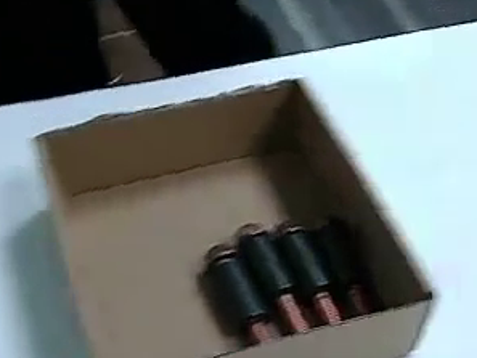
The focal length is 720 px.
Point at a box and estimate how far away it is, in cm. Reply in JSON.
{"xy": [154, 231], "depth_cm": 39.8}
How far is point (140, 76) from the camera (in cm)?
128.4
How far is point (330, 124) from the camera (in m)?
0.373
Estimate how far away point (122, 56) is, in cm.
125.5
